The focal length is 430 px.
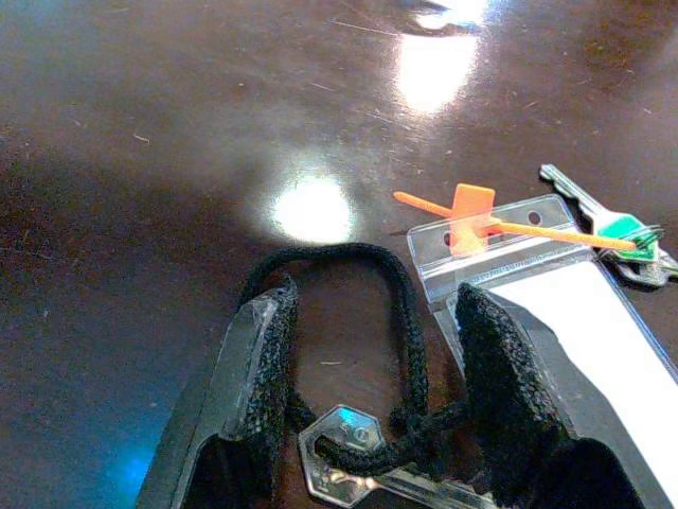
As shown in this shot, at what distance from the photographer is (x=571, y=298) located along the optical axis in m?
0.13

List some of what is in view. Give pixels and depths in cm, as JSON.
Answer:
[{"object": "silver key", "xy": [340, 488], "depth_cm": 9.4}, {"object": "orange tag", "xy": [470, 213], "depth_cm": 14.1}]

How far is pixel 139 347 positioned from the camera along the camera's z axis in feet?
0.36

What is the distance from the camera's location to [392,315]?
0.12 meters

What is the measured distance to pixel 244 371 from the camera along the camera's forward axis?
7.5cm

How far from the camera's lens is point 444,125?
16.9 cm

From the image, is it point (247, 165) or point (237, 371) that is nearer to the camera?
point (237, 371)

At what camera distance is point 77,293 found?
119 millimetres

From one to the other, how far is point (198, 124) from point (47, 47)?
77mm

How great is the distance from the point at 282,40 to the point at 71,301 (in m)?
0.14

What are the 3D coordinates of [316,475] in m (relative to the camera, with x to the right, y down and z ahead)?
(-0.005, 0.052, 0.096)

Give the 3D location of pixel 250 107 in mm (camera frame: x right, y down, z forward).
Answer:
(-34, -54, 167)

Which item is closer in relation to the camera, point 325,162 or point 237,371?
point 237,371

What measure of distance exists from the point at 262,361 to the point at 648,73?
0.702 ft

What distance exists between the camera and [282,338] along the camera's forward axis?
89 millimetres

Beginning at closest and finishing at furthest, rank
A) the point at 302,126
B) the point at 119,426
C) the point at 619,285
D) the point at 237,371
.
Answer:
the point at 237,371
the point at 119,426
the point at 619,285
the point at 302,126

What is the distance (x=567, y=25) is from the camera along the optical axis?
0.21 m

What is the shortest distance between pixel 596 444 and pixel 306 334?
71 mm
